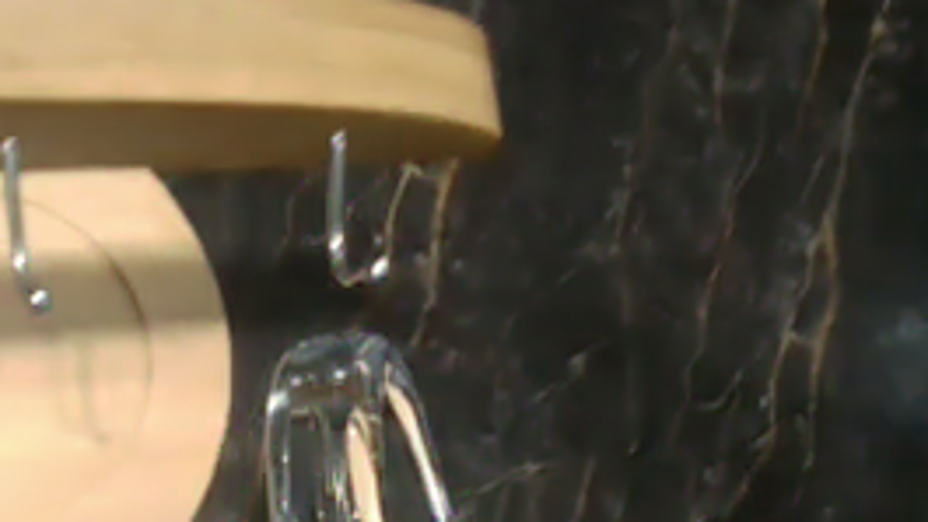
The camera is 17.9 inches above the work surface.
